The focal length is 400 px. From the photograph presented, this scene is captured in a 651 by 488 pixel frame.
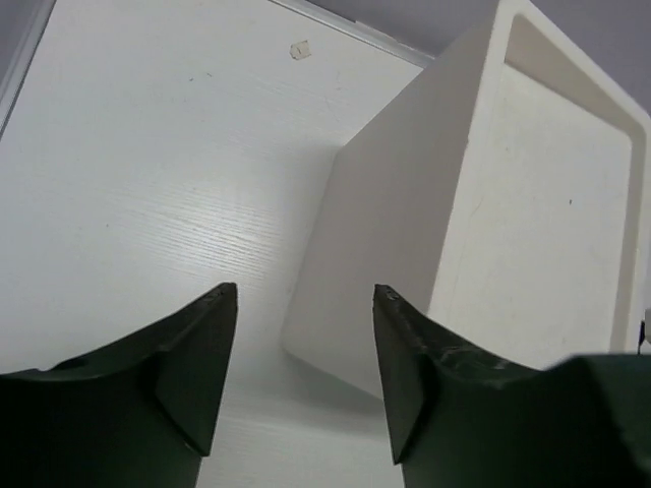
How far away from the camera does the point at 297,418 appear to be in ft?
1.474

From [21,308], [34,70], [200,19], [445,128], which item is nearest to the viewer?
[445,128]

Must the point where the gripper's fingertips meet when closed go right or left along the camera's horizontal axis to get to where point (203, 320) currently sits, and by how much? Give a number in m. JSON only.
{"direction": "left", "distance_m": 0.026}

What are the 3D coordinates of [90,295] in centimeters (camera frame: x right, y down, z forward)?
(-23.0, 4.8, 40.1)

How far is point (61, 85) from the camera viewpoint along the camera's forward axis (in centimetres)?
41.8

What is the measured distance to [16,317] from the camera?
14.93 inches

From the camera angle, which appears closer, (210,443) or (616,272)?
(210,443)

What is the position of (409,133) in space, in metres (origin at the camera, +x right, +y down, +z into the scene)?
(0.070, -0.088, 0.307)

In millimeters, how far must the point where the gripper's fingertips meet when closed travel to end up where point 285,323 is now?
318

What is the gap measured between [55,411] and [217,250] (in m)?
0.402

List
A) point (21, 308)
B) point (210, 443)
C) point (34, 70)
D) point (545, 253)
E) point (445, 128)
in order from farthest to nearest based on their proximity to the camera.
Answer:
point (34, 70) > point (21, 308) > point (545, 253) > point (445, 128) > point (210, 443)

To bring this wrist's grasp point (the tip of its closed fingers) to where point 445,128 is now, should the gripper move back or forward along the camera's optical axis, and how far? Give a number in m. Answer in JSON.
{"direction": "forward", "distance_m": 0.104}

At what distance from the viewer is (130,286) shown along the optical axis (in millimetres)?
413

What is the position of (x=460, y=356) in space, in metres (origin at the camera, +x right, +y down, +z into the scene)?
(0.029, 0.022, 0.080)

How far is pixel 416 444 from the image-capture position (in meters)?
0.084

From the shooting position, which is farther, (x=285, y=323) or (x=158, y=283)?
(x=285, y=323)

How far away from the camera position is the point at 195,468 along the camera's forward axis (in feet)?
0.343

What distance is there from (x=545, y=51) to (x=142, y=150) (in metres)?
0.386

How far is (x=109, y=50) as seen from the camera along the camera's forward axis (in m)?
0.437

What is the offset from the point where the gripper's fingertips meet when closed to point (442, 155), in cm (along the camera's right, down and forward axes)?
(8.2, -7.4, 9.5)

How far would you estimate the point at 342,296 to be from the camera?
329 millimetres

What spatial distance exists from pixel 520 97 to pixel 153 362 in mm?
308

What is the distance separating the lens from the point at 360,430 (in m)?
0.470

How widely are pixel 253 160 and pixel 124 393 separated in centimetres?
42.7

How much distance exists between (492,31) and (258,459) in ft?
1.454

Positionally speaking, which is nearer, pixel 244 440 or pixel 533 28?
pixel 533 28

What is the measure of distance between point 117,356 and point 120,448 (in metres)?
0.019
